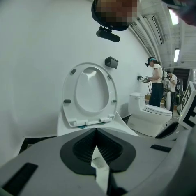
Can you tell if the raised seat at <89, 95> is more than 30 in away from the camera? no
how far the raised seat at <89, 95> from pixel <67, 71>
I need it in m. 0.402 m
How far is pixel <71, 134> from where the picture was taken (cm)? 8.0 cm
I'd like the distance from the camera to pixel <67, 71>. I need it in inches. 22.2 in
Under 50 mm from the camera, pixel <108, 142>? no
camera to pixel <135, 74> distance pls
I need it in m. 1.329 m
